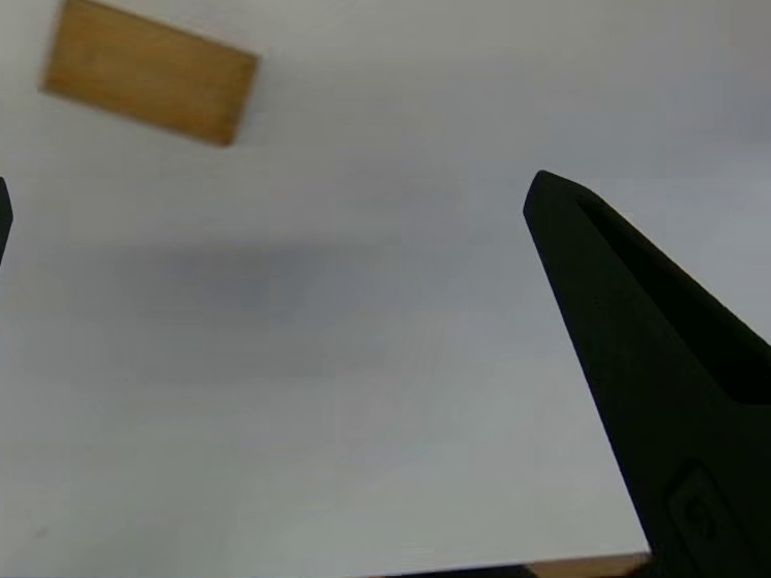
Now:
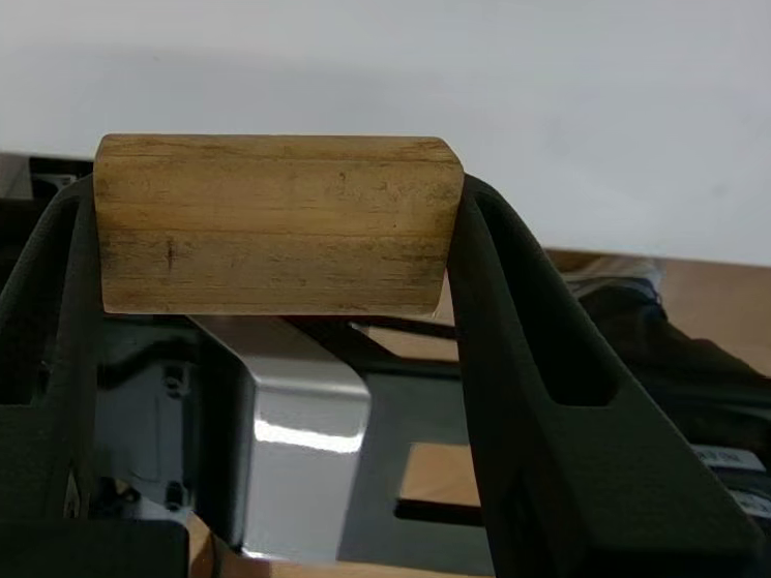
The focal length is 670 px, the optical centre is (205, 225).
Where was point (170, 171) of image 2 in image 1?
out of view
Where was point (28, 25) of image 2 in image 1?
out of view
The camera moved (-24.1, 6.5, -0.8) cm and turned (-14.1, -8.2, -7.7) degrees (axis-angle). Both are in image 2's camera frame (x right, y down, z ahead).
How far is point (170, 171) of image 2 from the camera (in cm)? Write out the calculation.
Match in image 1: out of view, so can't triangulate
Depth ≈ 12.6 cm
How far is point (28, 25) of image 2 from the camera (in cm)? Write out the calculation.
Match in image 1: out of view, so can't triangulate
Depth ≈ 26.2 cm
